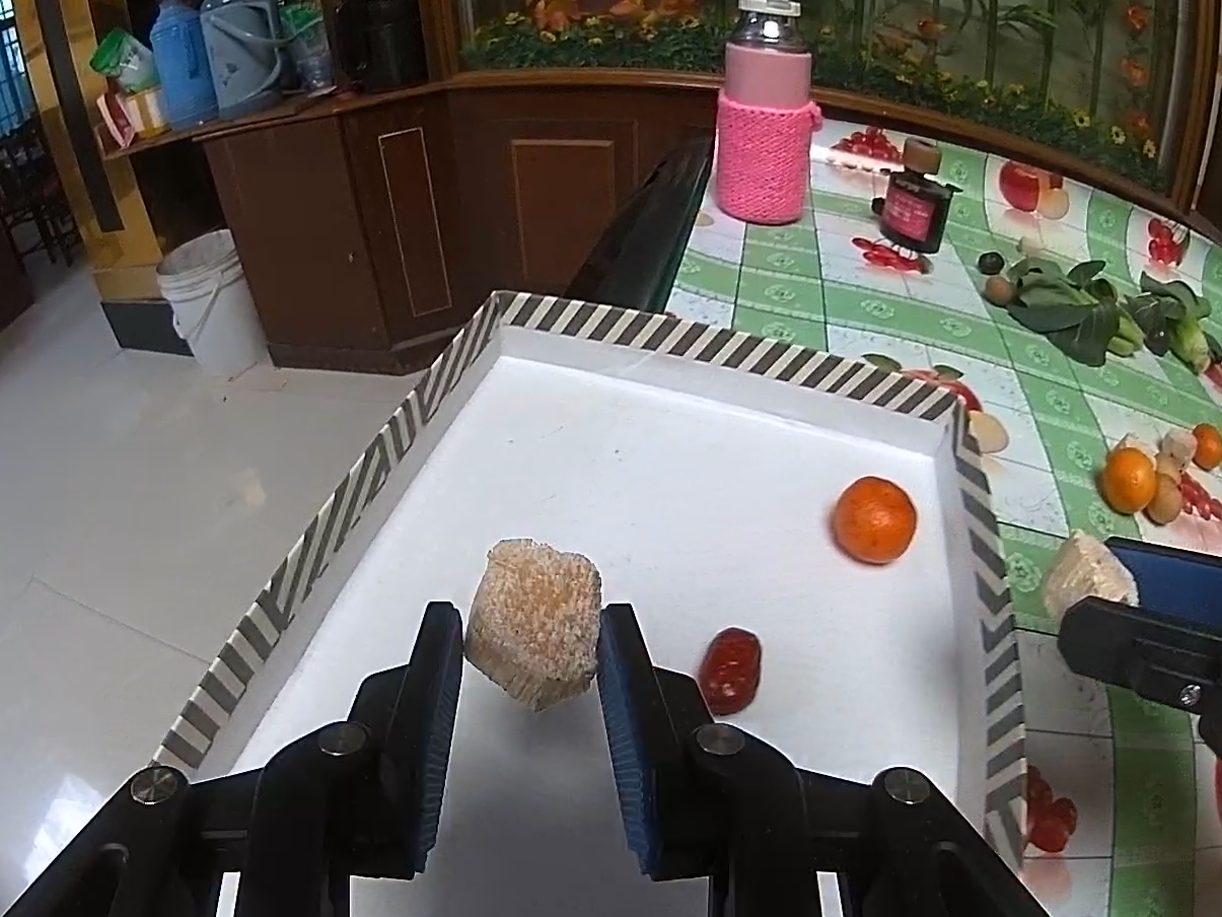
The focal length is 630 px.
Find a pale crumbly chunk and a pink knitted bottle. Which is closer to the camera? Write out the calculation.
Pale crumbly chunk: pixel (534, 619), depth ≈ 11.3 cm
Pink knitted bottle: pixel (768, 117), depth ≈ 38.3 cm
Compare the depths: 11.3 < 38.3
Answer: pale crumbly chunk
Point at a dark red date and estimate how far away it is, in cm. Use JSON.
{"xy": [731, 672], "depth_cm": 17.0}
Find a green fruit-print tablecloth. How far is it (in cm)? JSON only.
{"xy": [837, 300], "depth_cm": 36.3}
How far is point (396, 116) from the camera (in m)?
1.176
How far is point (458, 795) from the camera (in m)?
0.161
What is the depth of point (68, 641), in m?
1.070
